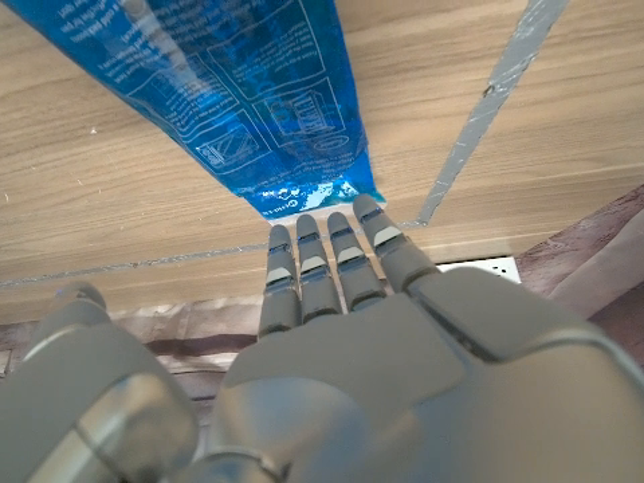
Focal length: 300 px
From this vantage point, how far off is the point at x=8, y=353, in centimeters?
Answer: It's roughly 63.8 cm from the lens.
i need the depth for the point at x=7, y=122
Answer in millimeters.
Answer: Roughly 156 mm from the viewpoint.
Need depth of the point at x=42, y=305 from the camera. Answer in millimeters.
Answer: Looks like 522 mm.
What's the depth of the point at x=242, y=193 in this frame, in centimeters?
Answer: The point at x=242, y=193 sits about 23.3 cm away.
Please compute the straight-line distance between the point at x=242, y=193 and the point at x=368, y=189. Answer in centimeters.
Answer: Straight line: 10.1 cm.
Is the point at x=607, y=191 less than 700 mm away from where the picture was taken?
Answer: yes
